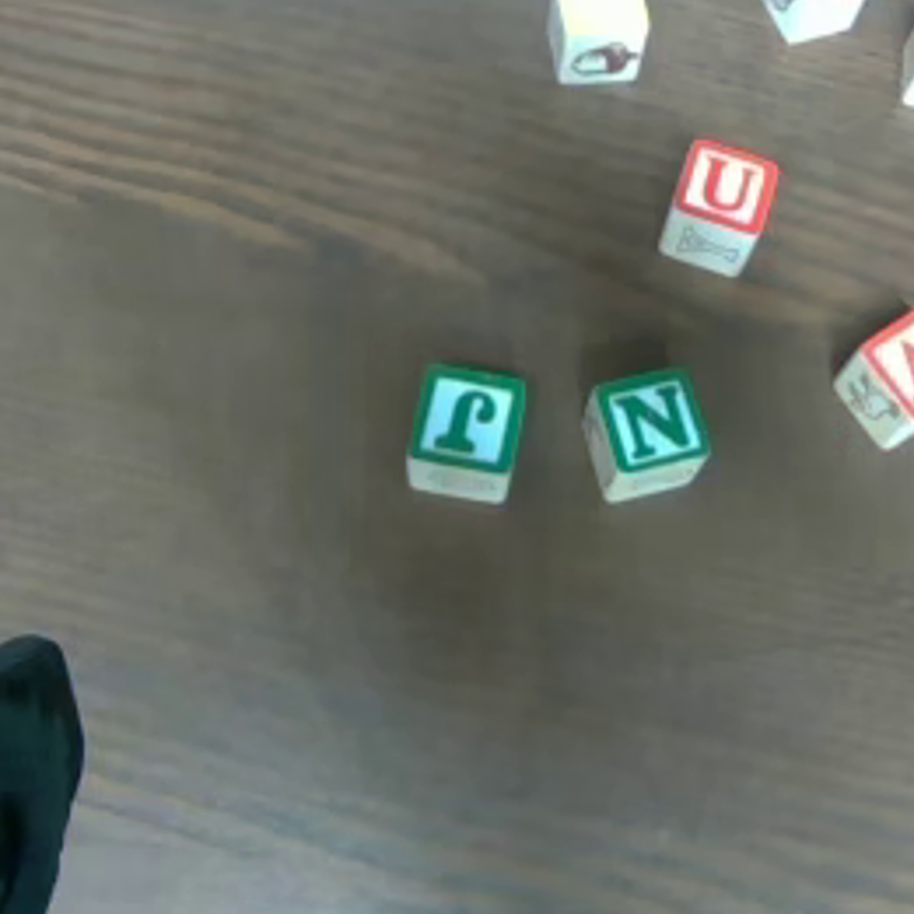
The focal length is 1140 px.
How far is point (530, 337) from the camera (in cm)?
37.7
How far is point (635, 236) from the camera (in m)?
0.399
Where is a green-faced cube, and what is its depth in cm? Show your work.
Location: (464, 439)
Edges: (454, 497), (478, 373)
Span in the image = sqrt((478 - 454)^2 + (497 - 373)^2) = 126 px
Real span ≈ 3.8 cm
Distance from the camera = focal length * real span / span in the image = 1140 * 3.8 / 126 = 34.4 cm
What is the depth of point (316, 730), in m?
0.316
